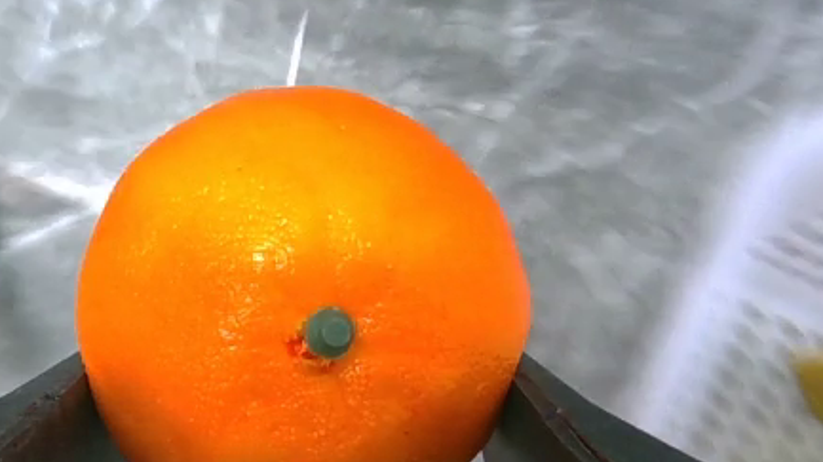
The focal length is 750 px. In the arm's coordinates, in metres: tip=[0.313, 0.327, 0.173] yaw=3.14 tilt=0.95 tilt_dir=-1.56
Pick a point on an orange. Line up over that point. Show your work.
Orange: at (303, 291)
Going straight down, the gripper lands at: (305, 357)
Gap right in the picture ~ 0.003 m
Gap up in the picture ~ 0.011 m
Picture right, in the arm's axes = (cos(yaw), sin(yaw)) = (cos(3.14), sin(3.14)) = (-1.000, 0.002)
Picture up, in the arm's axes = (-sin(yaw), cos(yaw)) = (-0.002, -1.000)
Move = gap right * picture right + gap up * picture up = 0.003 * (-1.000, 0.002) + 0.011 * (-0.002, -1.000) = (-0.003, -0.011) m
New position = tip + move = (0.313, 0.327) + (-0.003, -0.011) = (0.310, 0.316) m
Length of the move = sqrt((-0.003)**2 + (-0.011)**2) = 0.011 m
Already lined up (within 0.02 m)? 0.011 < 0.02, so yes
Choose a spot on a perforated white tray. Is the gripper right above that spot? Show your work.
Perforated white tray: at (814, 267)
Going straight down, the gripper lands at: (305, 357)
Gap right in the picture ~ 0.191 m
Gap up in the picture ~ 0.027 m
Picture right, in the arm's axes = (cos(yaw), sin(yaw)) = (cos(3.14), sin(3.14)) = (-1.000, 0.002)
Picture up, in the arm's axes = (-sin(yaw), cos(yaw)) = (-0.002, -1.000)
Move = gap right * picture right + gap up * picture up = 0.191 * (-1.000, 0.002) + 0.027 * (-0.002, -1.000) = (-0.191, -0.027) m
New position = tip + move = (0.313, 0.327) + (-0.191, -0.027) = (0.122, 0.300) m
Length of the move = sqrt((-0.191)**2 + (-0.027)**2) = 0.193 m
Lined up (within 0.02 m)? 0.193 >= 0.02, so no
